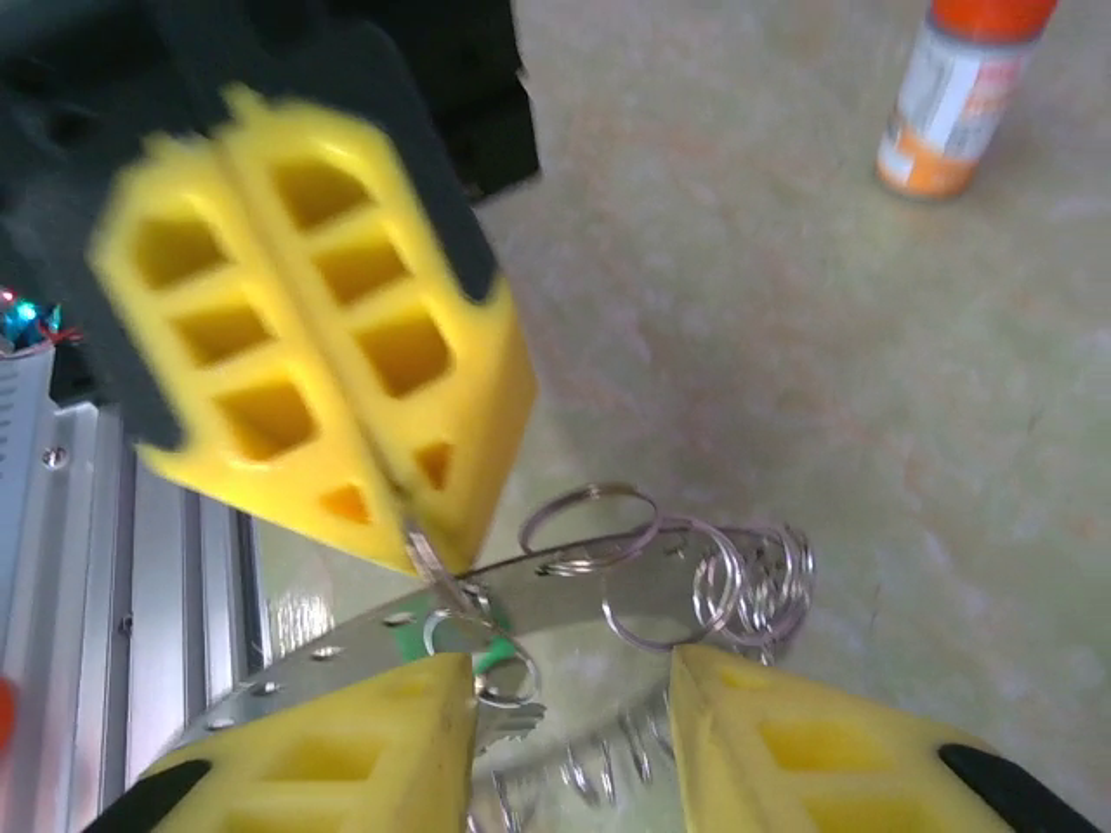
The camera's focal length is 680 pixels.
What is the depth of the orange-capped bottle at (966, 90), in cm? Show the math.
Real size ≈ 5.1 cm
Opposite edges: (910, 63), (1004, 109)
Size in the image = √((1004 - 910)² + (109 - 63)²) = 105 px
Depth = focal length · real size / size in the image = 680 · 5.1 / 105 = 33.0 cm
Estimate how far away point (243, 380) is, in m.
0.084
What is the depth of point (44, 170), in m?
0.091
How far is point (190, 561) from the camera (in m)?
0.286
